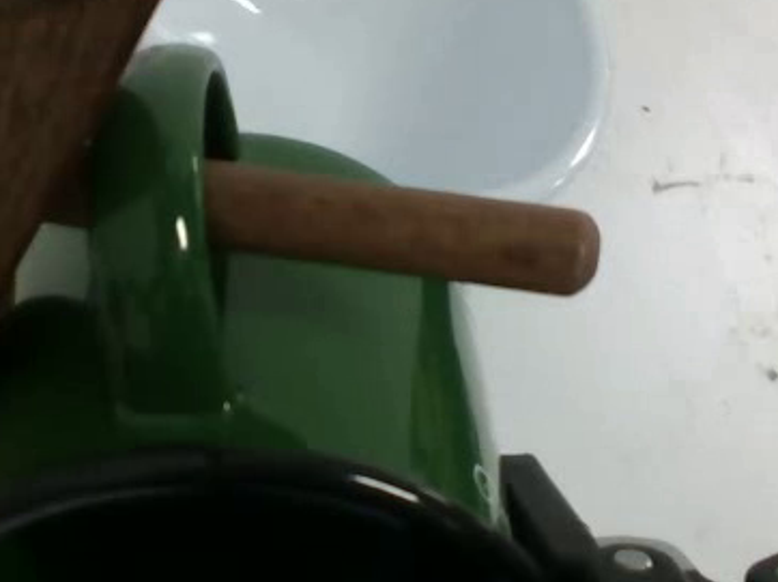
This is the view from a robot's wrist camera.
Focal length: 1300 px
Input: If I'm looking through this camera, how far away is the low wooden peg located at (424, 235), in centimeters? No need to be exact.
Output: 16 centimeters from the camera.
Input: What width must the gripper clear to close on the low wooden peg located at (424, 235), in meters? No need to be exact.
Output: I'd put it at 0.01 meters.
